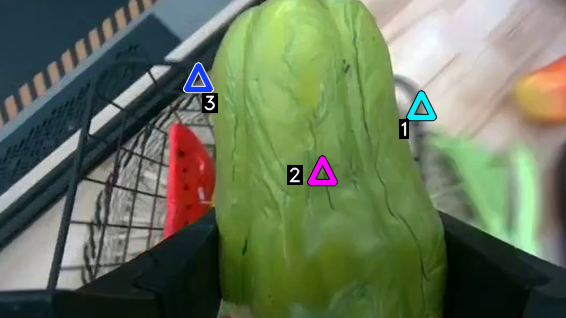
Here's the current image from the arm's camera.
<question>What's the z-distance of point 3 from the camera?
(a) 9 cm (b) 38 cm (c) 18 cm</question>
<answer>b</answer>
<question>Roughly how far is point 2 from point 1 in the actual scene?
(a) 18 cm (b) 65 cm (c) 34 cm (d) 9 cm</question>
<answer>c</answer>
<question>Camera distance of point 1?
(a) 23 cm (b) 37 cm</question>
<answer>b</answer>
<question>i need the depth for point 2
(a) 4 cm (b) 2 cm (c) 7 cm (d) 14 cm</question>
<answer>c</answer>
